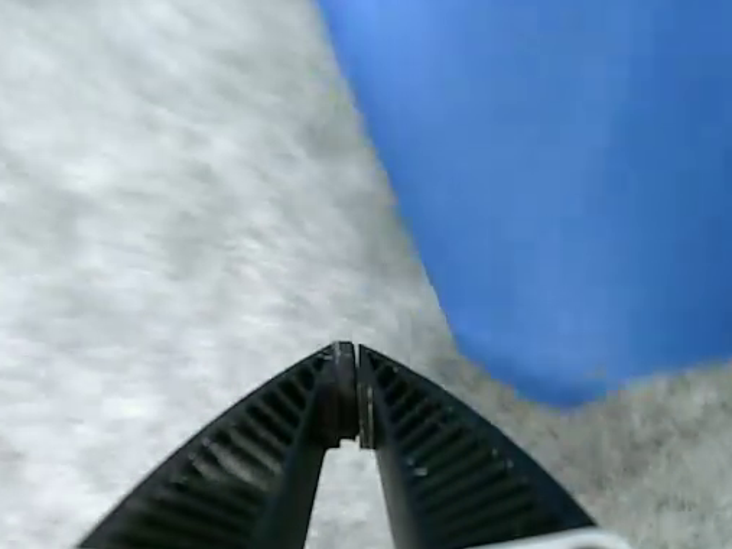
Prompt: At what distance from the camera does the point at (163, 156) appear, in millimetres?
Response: 142

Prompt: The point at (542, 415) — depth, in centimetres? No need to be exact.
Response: 16

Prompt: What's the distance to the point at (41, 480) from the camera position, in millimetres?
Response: 168

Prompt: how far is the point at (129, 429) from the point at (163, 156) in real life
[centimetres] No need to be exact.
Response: 7

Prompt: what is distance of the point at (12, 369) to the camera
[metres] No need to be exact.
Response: 0.16

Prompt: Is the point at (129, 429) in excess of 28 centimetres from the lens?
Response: no

